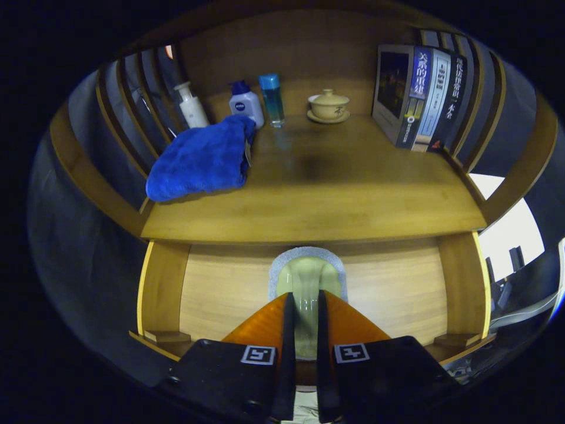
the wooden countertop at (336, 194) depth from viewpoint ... 23 centimeters
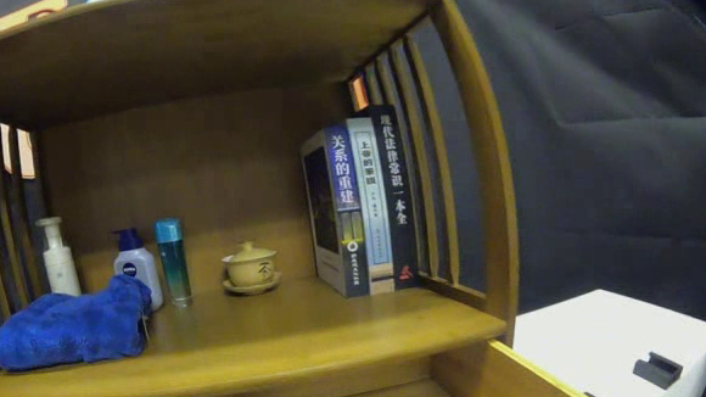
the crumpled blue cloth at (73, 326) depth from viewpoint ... 28 centimeters
